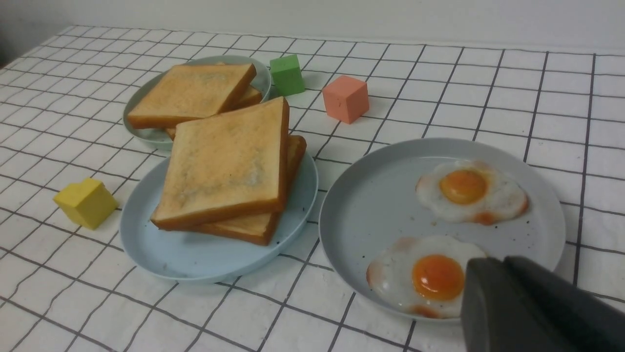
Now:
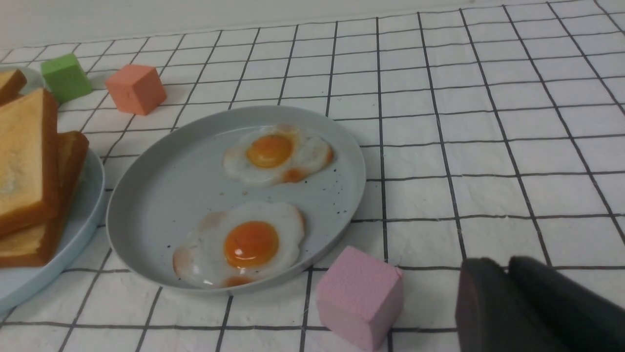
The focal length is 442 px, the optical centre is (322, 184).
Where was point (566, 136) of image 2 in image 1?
out of view
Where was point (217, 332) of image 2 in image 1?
[400, 349]
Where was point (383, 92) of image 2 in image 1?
[590, 144]
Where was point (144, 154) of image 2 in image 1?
[352, 165]
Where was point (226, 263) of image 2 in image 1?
[413, 289]
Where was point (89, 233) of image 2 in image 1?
[301, 228]
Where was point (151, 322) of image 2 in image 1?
[345, 322]
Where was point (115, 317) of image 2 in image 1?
[317, 308]
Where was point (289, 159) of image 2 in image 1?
[482, 200]
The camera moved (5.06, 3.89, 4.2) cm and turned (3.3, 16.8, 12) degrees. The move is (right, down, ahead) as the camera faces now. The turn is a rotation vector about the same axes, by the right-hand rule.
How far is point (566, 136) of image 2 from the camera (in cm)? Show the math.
In image 1: out of view, so can't triangulate
Depth by eye ≈ 34.5 cm
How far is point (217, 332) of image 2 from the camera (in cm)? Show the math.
In image 1: (400, 349)
Lens distortion: small
With the camera's turn undone = (400, 349) rotated by (-3.3, -16.8, -12) degrees = (306, 369)
Shift in x = 306 − 217 = 89 px
Pixels from centre = 306 − 322 = -16 px
Depth = (focal length × move right − pixels from centre × move ahead) ÷ shift = (442 × 5.06 − (-16) × 4.2) ÷ 89 = (2236.52 − (-67.2)) ÷ 89 = 2303.72 ÷ 89 = 25.9 cm
